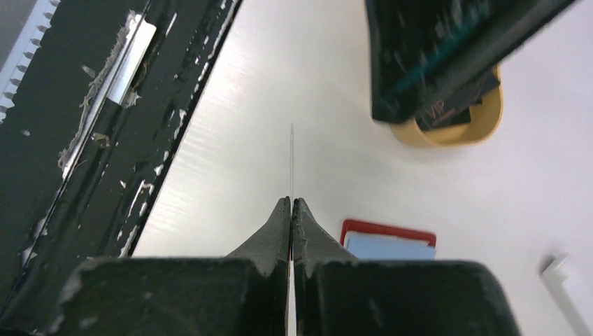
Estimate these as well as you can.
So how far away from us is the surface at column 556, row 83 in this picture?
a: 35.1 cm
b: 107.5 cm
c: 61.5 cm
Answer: a: 35.1 cm
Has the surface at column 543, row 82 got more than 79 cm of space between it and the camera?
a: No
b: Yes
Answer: a: No
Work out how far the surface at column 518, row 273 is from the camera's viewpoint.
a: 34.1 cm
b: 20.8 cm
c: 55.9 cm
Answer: a: 34.1 cm
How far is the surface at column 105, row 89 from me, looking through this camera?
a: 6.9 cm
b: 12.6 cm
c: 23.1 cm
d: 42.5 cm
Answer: c: 23.1 cm
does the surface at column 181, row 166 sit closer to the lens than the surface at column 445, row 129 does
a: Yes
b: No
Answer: a: Yes
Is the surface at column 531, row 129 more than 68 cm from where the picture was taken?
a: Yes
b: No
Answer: b: No
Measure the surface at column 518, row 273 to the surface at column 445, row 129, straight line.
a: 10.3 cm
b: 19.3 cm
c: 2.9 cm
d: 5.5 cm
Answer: b: 19.3 cm
